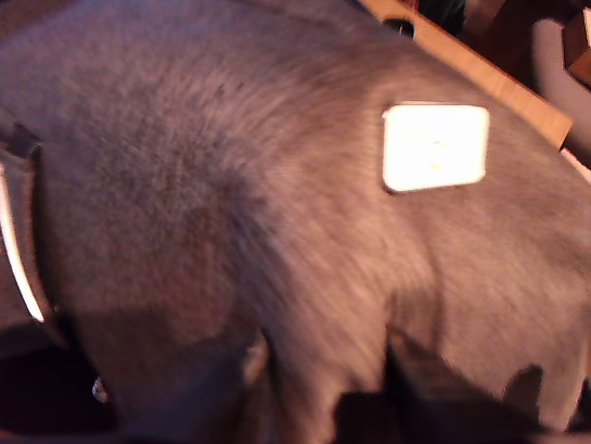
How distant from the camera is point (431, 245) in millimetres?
127

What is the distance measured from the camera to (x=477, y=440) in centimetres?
7.4

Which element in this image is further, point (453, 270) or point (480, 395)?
point (453, 270)

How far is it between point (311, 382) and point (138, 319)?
0.064 m

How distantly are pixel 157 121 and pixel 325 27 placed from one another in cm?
5.5

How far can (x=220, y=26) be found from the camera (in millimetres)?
148

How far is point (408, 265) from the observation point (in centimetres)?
12.0

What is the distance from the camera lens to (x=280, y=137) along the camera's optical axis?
123mm

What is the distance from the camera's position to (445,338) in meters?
0.124

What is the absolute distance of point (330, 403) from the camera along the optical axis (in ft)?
0.340

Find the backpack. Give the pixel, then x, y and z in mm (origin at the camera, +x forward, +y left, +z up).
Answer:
(228, 207), at (125, 17, 4)

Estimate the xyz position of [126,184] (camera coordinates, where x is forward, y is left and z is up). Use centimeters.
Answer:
(14.9, 5.0, 1.1)

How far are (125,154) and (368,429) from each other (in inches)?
4.06

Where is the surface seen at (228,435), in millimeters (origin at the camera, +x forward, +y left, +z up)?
(93, 13, -40)

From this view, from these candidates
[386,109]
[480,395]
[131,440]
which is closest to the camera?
[131,440]

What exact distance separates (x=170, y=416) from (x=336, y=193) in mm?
61

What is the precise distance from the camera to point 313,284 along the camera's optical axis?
0.110 metres

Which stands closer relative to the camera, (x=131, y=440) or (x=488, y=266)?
(x=131, y=440)
